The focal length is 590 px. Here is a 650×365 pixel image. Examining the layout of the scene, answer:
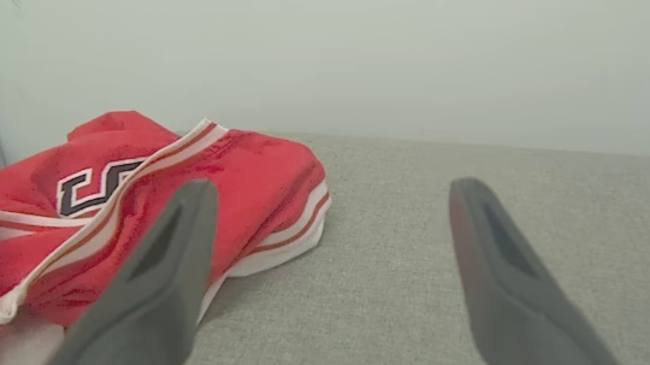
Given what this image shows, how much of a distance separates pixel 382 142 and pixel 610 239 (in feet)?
0.695

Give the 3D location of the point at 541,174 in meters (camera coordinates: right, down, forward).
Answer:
(0.163, -0.006, 0.438)

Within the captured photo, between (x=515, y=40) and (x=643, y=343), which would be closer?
(x=643, y=343)

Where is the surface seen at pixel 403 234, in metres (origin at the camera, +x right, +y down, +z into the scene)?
(0.050, 0.033, 0.373)

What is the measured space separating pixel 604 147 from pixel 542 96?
0.092 meters

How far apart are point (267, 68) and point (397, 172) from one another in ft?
1.030

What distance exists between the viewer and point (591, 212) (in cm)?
37.9

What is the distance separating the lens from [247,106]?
74.3cm

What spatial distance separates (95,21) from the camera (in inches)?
29.18

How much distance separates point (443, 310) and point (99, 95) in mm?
640

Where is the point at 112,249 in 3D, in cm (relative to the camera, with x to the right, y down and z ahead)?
(-10.3, 3.2, 29.0)

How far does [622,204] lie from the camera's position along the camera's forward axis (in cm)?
38.8

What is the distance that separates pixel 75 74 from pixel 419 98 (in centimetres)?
46.1

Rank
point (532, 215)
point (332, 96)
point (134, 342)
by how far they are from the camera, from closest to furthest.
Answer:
point (134, 342) < point (532, 215) < point (332, 96)

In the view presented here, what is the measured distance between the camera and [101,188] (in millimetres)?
320

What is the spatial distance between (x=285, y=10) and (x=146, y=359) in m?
0.625

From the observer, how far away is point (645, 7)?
0.555 meters

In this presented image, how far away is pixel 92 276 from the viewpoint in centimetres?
27.8

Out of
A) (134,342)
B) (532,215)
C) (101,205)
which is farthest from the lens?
(532,215)

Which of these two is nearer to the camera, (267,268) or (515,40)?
(267,268)

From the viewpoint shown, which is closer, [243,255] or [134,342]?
[134,342]

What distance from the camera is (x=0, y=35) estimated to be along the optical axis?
2.602ft

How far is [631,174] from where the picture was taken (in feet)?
1.407
